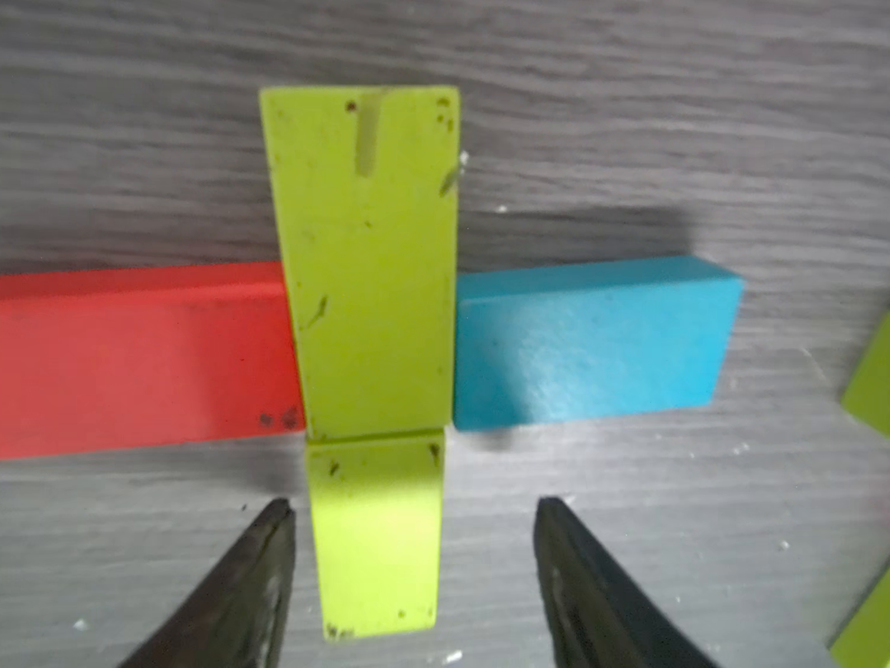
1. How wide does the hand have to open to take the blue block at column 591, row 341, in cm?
3.2 centimetres.
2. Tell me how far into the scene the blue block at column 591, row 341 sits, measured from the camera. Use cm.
8.0 centimetres.
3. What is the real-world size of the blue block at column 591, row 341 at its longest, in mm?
58 millimetres.
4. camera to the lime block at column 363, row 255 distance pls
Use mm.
68 millimetres.
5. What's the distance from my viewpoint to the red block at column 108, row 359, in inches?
2.7 inches.
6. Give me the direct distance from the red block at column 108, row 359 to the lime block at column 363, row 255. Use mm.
48 millimetres.
